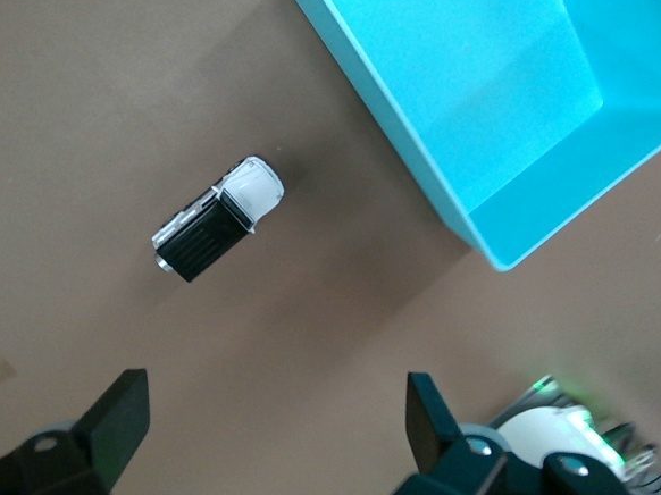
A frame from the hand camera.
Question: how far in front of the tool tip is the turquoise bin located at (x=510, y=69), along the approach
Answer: 302 mm

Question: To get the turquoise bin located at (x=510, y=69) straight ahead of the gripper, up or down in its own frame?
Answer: Up

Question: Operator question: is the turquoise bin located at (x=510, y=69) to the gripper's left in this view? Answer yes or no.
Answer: No

